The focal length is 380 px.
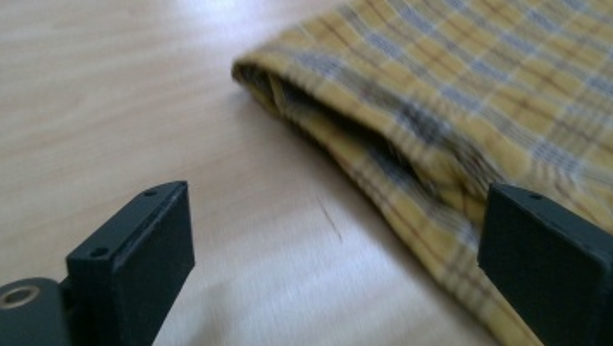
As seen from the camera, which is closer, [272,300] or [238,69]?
[272,300]

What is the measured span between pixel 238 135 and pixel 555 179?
125 millimetres

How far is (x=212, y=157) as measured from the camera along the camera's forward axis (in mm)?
156

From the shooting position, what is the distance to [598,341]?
63mm

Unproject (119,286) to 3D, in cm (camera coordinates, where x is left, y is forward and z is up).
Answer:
(3.1, 6.1, -1.9)

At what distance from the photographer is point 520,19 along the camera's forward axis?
0.699 ft

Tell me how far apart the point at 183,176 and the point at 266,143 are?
0.037m

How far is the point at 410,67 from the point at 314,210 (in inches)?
3.58

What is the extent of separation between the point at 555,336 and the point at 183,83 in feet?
0.559

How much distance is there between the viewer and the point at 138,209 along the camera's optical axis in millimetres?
77

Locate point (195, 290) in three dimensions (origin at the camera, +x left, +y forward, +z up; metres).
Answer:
(0.038, 0.125, -0.040)

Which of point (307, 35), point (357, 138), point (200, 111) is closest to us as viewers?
point (357, 138)

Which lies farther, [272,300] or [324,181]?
[324,181]

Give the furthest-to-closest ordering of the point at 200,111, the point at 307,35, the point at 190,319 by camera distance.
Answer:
the point at 307,35, the point at 200,111, the point at 190,319

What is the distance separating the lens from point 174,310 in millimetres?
121

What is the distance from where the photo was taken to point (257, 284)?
0.417 feet

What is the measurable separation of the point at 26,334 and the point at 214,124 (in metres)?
0.124

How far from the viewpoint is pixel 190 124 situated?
0.166 metres

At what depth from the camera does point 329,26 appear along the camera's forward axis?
0.648 ft

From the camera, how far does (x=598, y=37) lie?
20.8cm

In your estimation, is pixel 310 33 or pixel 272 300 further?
pixel 310 33

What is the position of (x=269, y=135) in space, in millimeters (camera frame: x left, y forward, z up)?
(16, 164, 17)

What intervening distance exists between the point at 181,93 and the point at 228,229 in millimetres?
76
